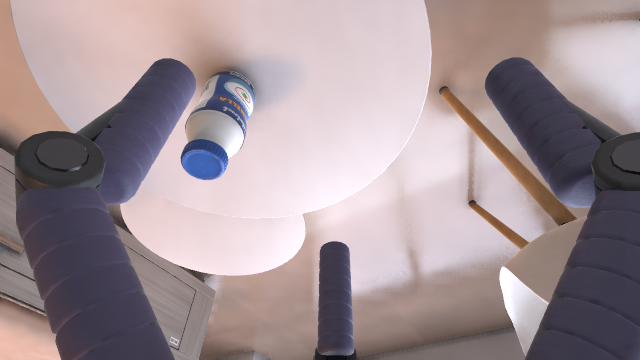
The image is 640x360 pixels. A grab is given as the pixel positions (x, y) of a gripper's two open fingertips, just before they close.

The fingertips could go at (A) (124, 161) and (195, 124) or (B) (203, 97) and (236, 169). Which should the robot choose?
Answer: B

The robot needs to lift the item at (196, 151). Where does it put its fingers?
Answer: [[166, 141], [257, 129]]

